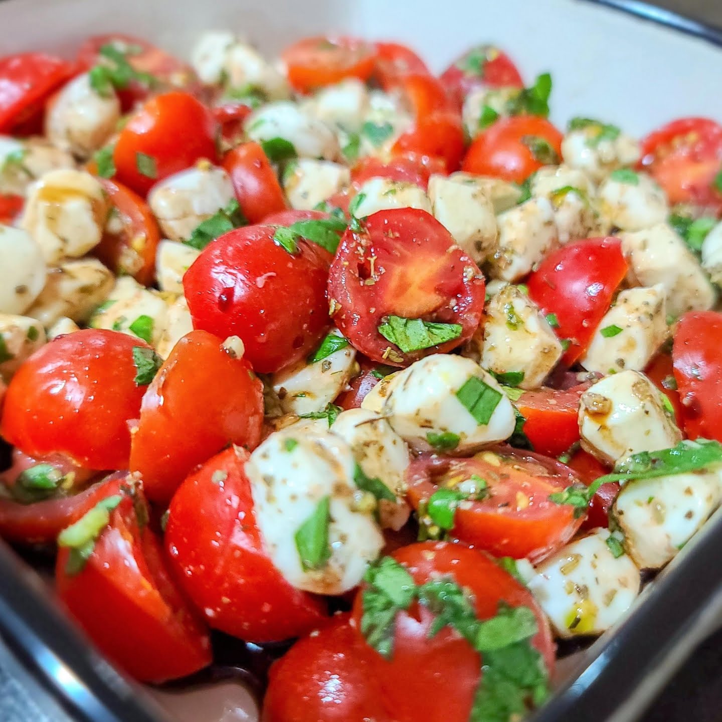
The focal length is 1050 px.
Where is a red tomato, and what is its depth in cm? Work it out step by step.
Position in the image: (134, 599)
Endpoints: (86, 508), (172, 677)
Apparent size = √((172 - 86)² + (677 - 508)²) = 190 px
Physical size ≈ 2.5 cm
Depth = focal length × physical size / apparent size = 1050 × 2.5 / 190 = 13.8 cm
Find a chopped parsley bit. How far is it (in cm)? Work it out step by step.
Position in the image: (417, 333)
Endpoints: (378, 331), (461, 334)
Apparent size = √((461 - 378)² + (334 - 331)²) = 83 px
Physical size ≈ 1.3 cm
Depth = focal length × physical size / apparent size = 1050 × 1.3 / 83 = 16.4 cm
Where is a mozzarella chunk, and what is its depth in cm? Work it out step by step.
Position in the image: (300, 497)
Endpoints: (279, 431), (348, 590)
Apparent size = √((348 - 279)² + (590 - 431)²) = 173 px
Physical size ≈ 2.3 cm
Depth = focal length × physical size / apparent size = 1050 × 2.3 / 173 = 14.0 cm
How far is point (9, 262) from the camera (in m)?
0.17
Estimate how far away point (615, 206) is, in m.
0.21
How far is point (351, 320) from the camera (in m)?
0.17
